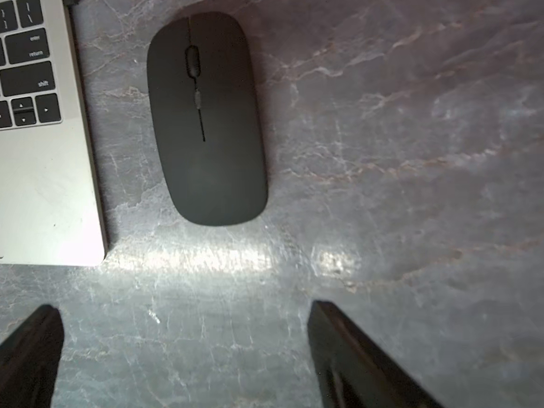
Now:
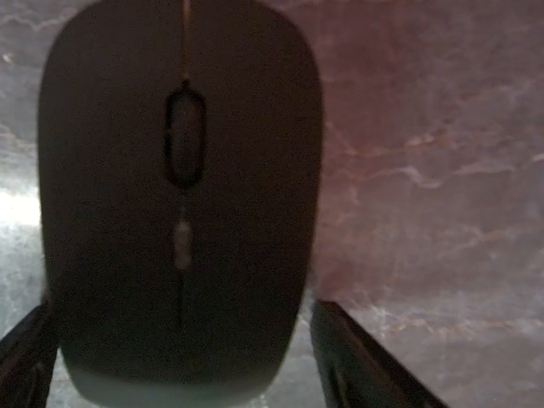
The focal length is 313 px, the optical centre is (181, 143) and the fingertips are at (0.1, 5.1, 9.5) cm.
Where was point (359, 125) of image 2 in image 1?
[284, 52]
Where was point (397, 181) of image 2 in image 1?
[316, 76]
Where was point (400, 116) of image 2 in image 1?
[304, 43]
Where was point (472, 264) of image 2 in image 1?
[388, 118]
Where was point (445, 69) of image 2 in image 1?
[317, 15]
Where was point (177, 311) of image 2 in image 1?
[201, 128]
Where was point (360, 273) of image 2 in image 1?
[317, 135]
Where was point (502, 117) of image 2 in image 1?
[361, 29]
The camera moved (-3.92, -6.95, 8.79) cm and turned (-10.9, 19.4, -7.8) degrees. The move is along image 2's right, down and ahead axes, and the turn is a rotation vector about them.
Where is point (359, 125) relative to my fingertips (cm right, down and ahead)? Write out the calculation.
In image 1: (284, 52)
Lens distortion: small
Without the rotation = (284, 52) rotated by (10.9, -19.4, 7.8) degrees = (193, -1)
Parallax in x = 193 - 359 = -166 px
Pixels from centre = 193 - 181 = 12 px
Depth = (focal length * move right - pixels from centre * move ahead) / parallax = (313 * (-3.92) - 12 * 8.79) / (-166) = (-1226.96 - 105.48) / (-166) = -1332.44 / (-166) = 8.0 cm
Right of the camera = (x - centre x) * depth / focal length = (359 - 181) * 8.0 / 313 = 4.5 cm
Down from the camera = (y - centre y) * depth / focal length = (125 - 143) * 8.0 / 313 = -0.5 cm
From the fingertips = (right, down, depth) - fingertips = (4.5, -0.5, 8.0) - (0.1, 5.1, 9.5) = (4.4, -5.6, -1.5) cm
Between the fingers? no
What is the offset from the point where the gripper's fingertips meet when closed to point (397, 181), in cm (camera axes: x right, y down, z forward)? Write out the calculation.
In image 1: (316, 76)
Lens distortion: small
Without the rotation = (316, 76) rotated by (10.9, -19.4, 7.8) degrees = (218, 31)
Parallax in x = 218 - 397 = -179 px
Pixels from centre = 218 - 181 = 37 px
Depth = (focal length * move right - pixels from centre * move ahead) / parallax = (313 * (-3.92) - 37 * 8.79) / (-179) = (-1226.96 - 325.23) / (-179) = -1552.19 / (-179) = 8.7 cm
Right of the camera = (x - centre x) * depth / focal length = (397 - 181) * 8.7 / 313 = 6.0 cm
Down from the camera = (y - centre y) * depth / focal length = (181 - 143) * 8.7 / 313 = 1.1 cm
From the fingertips = (right, down, depth) - fingertips = (6.0, 1.1, 8.7) - (0.1, 5.1, 9.5) = (5.9, -4.0, -0.8) cm
Between the fingers? no
